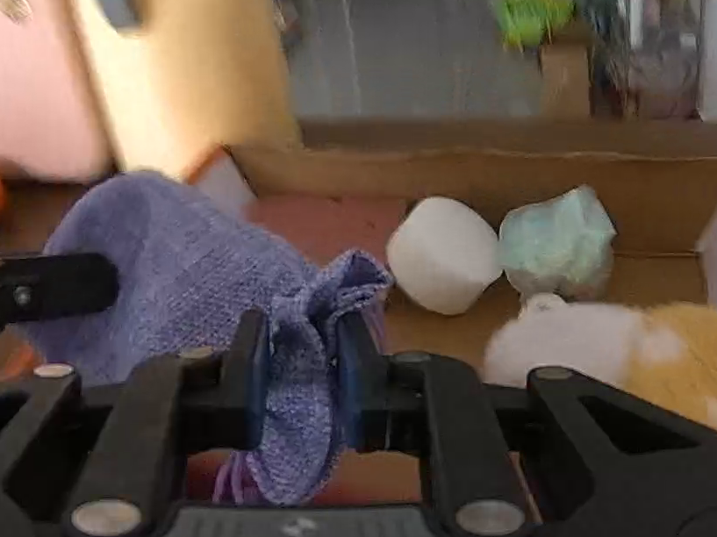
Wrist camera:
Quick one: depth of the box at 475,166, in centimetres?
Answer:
36.8
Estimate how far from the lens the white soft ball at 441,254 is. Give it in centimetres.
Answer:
33.4
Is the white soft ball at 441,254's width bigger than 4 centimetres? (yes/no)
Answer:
yes
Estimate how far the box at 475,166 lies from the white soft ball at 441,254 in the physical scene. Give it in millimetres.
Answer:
64
